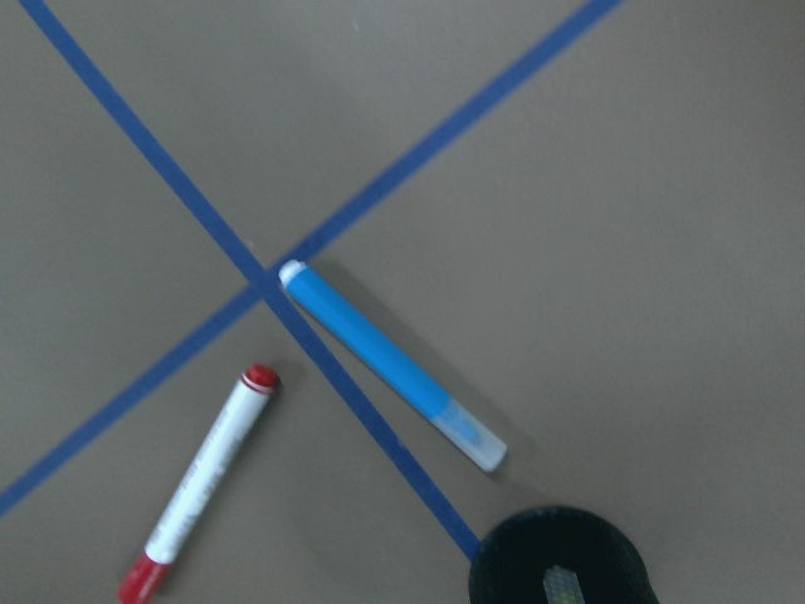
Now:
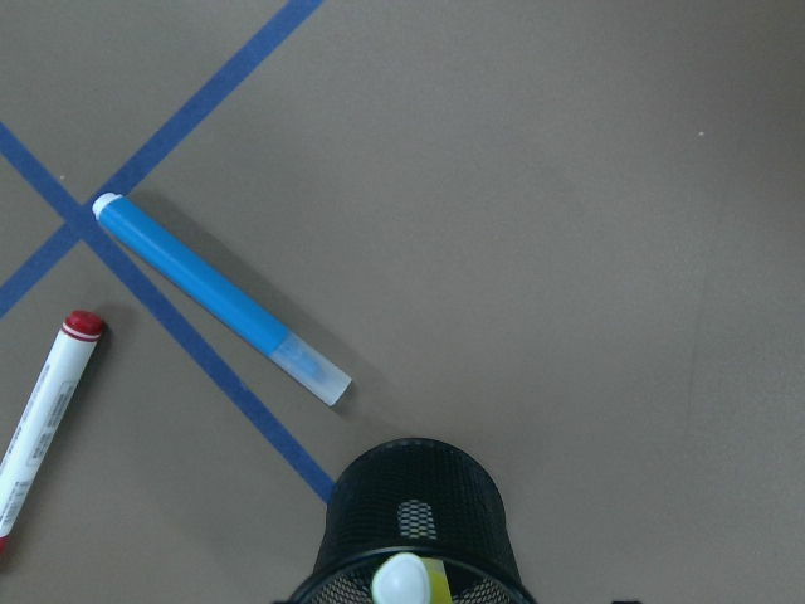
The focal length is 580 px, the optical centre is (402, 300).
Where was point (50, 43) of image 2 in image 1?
[251, 123]
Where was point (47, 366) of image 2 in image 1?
[224, 413]
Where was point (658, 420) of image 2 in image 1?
out of view
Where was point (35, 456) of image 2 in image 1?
[206, 492]
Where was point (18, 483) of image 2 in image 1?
[188, 516]
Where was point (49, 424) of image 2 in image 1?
[221, 465]
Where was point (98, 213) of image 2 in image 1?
[284, 279]
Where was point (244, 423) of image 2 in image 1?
[399, 479]
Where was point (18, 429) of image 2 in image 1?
[192, 467]
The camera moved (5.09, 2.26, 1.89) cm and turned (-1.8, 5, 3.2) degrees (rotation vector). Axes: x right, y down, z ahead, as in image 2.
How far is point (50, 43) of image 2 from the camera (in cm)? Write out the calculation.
In image 1: (251, 123)
Lens distortion: small
Corrected for the turn = (251, 123) rotated by (1.8, -5, -3.2) degrees = (183, 108)
Parallax in x = 183 - 50 = 133 px
Pixels from centre = 183 - 402 = -219 px
Depth = (focal length * move right - pixels from centre * move ahead) / parallax = (580 * 5.09 - (-219) * 1.89) / 133 = (2952.2 - (-413.91)) / 133 = 3366.11 / 133 = 25.3 cm
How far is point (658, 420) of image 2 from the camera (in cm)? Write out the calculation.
In image 1: out of view, so can't triangulate
Estimated depth ≈ 25.9 cm
